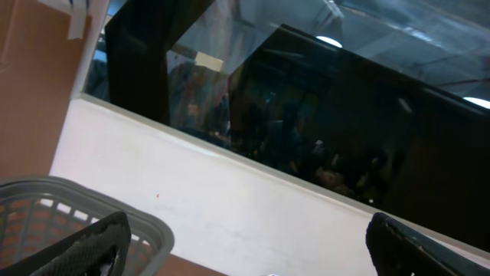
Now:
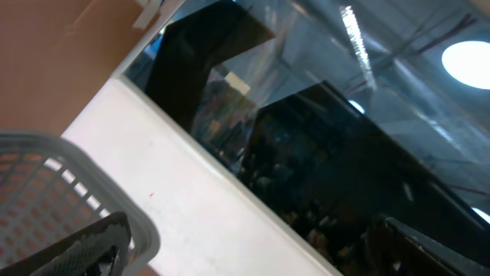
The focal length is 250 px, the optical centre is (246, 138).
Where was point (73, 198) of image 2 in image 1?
[77, 225]
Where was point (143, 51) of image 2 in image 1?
[93, 60]
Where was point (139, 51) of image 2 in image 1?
[89, 61]
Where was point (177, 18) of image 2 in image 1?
[113, 13]
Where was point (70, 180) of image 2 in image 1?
[67, 211]
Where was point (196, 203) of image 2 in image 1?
[202, 188]
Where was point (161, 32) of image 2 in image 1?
[102, 33]
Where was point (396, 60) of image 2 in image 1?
out of view
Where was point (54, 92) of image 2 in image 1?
[20, 134]
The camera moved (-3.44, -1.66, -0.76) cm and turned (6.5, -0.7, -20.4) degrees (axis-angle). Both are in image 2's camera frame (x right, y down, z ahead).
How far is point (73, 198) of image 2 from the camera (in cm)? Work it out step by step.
Same point in image 1: (77, 225)
Lens distortion: small
With the camera's turn undone = (77, 225) rotated by (-6.5, 0.7, 20.4) degrees = (51, 190)
Disparity in x = 51 - 73 = -22 px
Pixels from centre = 51 - 246 = -195 px
Depth = (focal length * move right - pixels from centre * move ahead) / disparity = (250 * (-3.44) - (-195) * (-0.76)) / (-22) = (-860 - 148.2) / (-22) = -1008.2 / (-22) = 45.8 cm
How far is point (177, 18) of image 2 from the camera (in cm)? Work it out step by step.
Same point in image 1: (113, 13)
Lens distortion: small
With the camera's turn undone = (113, 13) rotated by (-6.5, 0.7, 20.4) degrees = (168, 12)
Disparity in x = 168 - 177 = -9 px, too small to triangulate
Estimated depth ~ 81.3 cm
